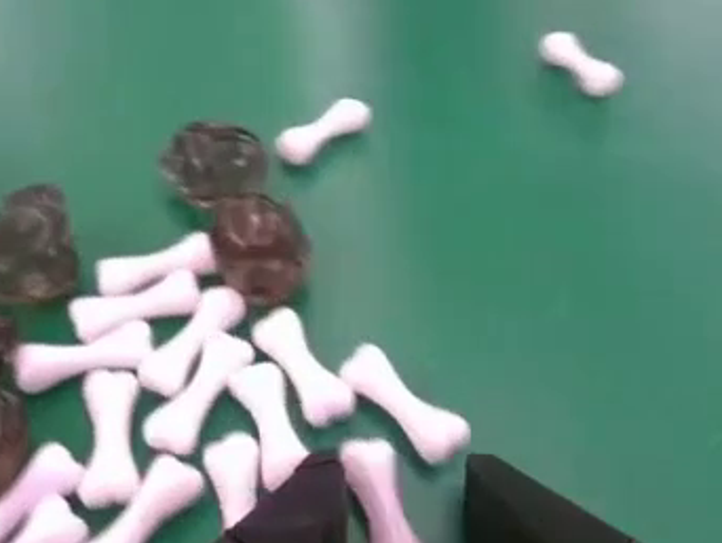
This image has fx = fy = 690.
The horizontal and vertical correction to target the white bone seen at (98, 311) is 57 millimeters to the left and 19 millimeters up.
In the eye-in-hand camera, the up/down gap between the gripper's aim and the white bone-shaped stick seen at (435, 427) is 4 millimeters up.
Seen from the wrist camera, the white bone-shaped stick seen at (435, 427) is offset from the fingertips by 6 millimeters to the right.
